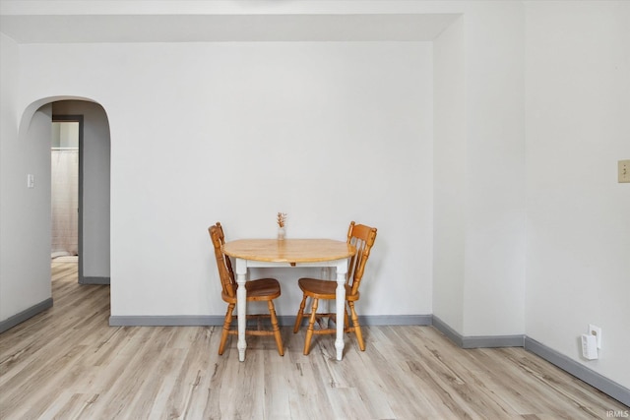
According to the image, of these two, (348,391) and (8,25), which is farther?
(8,25)

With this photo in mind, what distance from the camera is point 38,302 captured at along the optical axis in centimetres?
303

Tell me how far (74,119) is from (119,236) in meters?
2.19

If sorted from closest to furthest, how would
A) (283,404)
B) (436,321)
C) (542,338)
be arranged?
(283,404)
(542,338)
(436,321)

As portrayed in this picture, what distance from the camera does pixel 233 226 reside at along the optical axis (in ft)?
9.23

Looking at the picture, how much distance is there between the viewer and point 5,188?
267 cm

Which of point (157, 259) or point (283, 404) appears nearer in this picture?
point (283, 404)

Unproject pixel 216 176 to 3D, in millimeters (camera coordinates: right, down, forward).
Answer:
(-823, -278, 2809)

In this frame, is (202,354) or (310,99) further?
(310,99)

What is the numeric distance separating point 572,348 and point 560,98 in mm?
1537

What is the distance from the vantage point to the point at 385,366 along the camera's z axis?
213cm

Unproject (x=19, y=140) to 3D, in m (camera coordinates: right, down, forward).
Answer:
(-2.46, -0.58, 2.81)

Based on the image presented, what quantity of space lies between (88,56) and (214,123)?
116 cm

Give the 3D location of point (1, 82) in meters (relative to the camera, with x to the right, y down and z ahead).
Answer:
(-2.44, -0.99, 2.62)

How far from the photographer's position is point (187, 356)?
88.0 inches

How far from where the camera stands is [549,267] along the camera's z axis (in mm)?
2209

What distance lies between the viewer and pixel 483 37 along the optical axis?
240cm

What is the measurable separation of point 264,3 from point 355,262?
6.40 feet

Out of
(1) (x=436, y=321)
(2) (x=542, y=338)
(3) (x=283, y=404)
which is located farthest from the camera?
(1) (x=436, y=321)

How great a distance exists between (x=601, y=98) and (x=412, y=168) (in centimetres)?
128

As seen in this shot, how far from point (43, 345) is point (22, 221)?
1128 millimetres

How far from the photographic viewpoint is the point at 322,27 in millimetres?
2564

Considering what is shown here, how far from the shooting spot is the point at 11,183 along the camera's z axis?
8.96 ft
